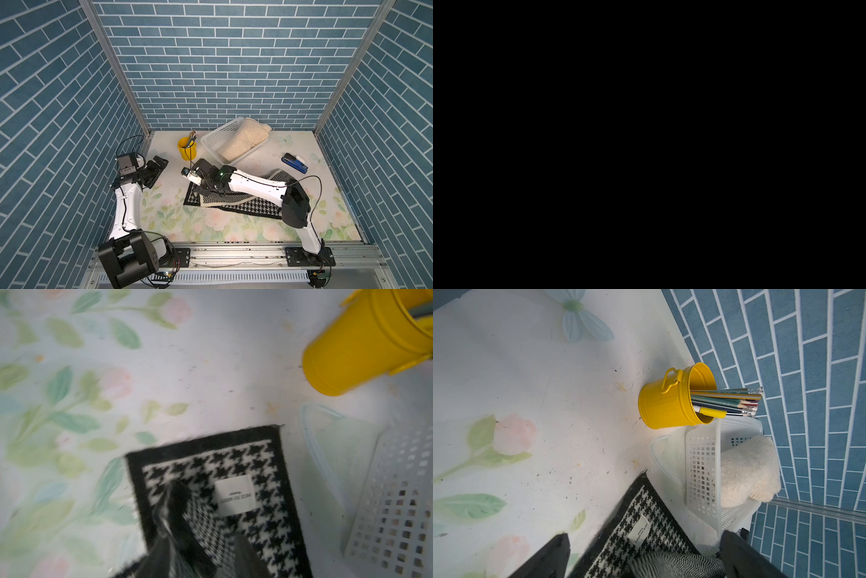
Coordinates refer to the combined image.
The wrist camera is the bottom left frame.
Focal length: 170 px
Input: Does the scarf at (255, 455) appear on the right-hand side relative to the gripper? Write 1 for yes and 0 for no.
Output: 1
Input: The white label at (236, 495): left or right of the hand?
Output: Right.
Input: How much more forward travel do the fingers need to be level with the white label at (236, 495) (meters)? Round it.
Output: Around 0.11 m.
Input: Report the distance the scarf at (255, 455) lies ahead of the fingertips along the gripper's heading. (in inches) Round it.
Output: Around 6 in.
